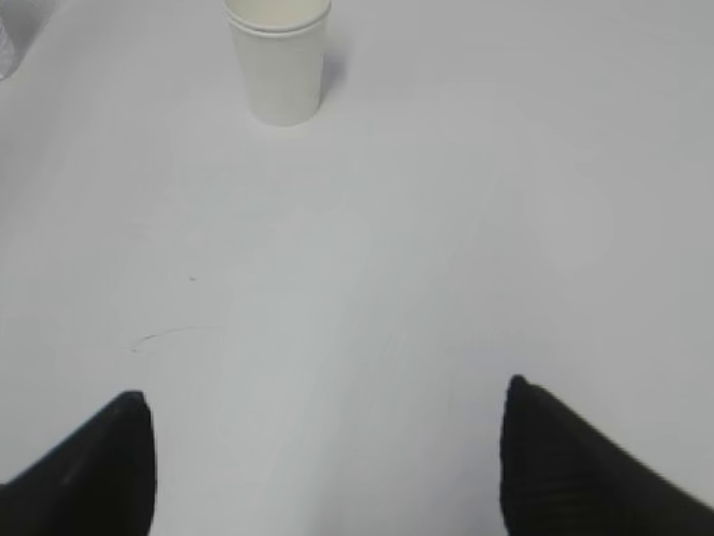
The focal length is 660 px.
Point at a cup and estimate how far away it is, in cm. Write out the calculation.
Location: (274, 45)
Opposite edges: (238, 56), (322, 56)
Span in pixels = 322 - 238 = 84 px
Actual span ~ 5.7 cm
Distance = focal length * actual span / span in pixels = 660 * 5.7 / 84 = 44.8 cm
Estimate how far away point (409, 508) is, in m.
0.334
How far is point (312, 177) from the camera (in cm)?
46.7
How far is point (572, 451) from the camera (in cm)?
9.4
